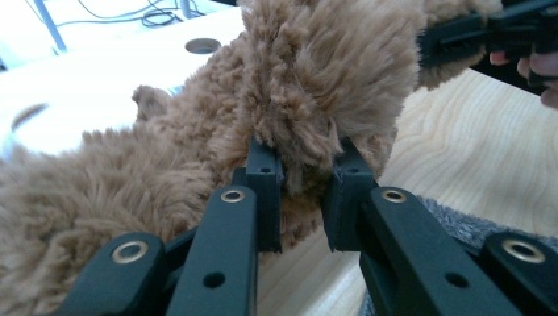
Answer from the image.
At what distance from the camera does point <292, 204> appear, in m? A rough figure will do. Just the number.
0.10

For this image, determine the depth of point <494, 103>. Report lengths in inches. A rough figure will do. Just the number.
13

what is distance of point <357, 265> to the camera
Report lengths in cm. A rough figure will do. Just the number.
19

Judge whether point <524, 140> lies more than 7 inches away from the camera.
yes

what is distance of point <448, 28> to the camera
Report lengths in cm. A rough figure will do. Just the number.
15

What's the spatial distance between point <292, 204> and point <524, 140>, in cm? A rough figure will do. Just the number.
32

